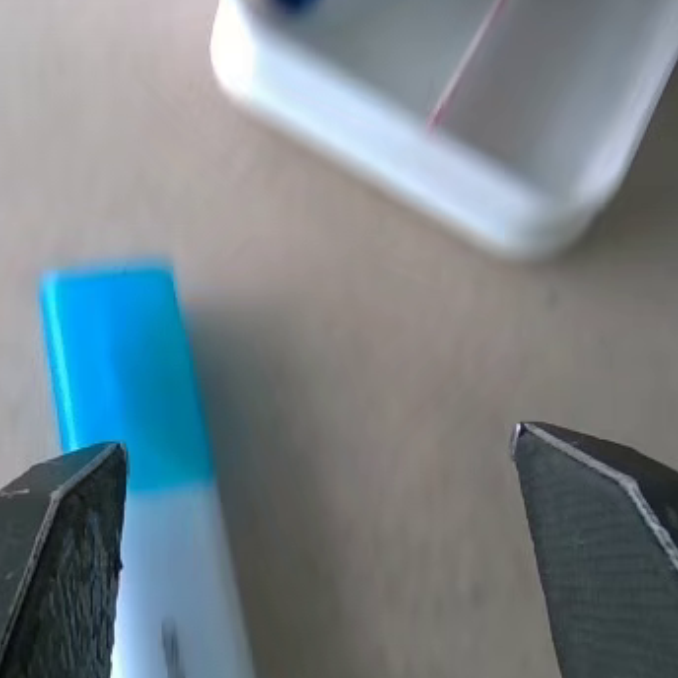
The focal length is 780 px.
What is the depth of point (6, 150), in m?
0.149
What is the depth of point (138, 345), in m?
0.129
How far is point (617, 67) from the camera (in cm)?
17.2
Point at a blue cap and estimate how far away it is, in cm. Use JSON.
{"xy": [119, 353], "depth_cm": 12.8}
